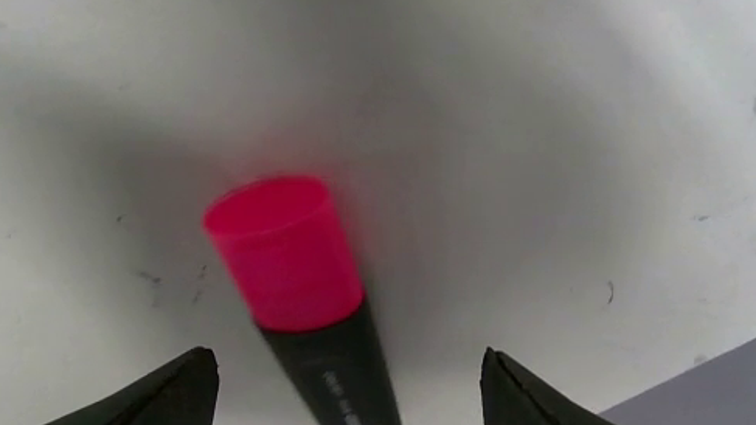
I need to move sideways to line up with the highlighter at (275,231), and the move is 1.3 cm to the left.
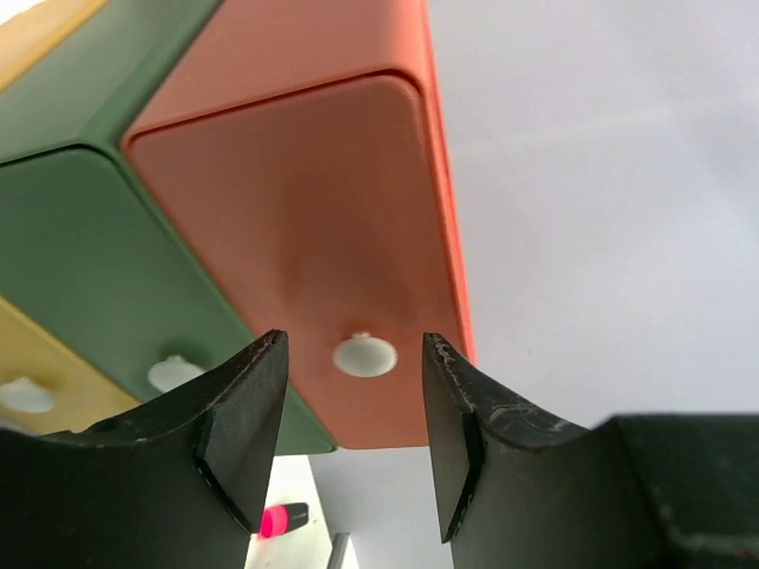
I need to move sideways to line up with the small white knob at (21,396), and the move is 13.9 cm to the left.
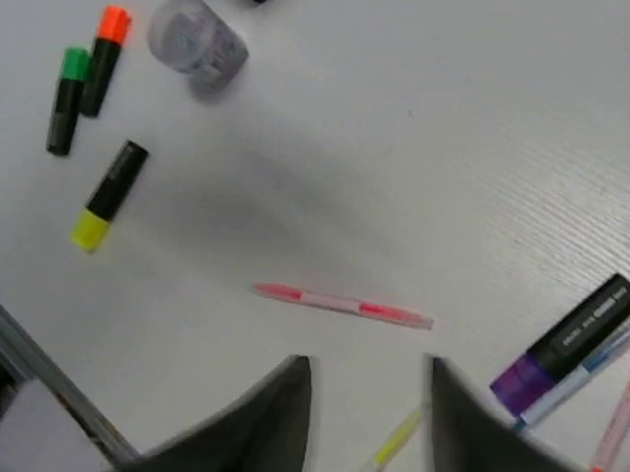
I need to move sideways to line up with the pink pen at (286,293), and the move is 7.7 cm to the left.
